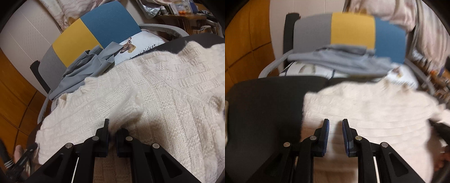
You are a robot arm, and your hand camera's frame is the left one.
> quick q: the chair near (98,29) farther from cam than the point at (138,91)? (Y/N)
Y.
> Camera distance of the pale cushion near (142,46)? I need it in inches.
16.4 inches.
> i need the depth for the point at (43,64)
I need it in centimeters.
68.2 centimeters.
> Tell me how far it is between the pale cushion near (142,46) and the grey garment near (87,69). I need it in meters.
0.388 meters.
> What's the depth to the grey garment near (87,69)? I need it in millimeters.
560 millimeters.
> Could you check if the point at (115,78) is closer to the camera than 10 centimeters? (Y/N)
N.
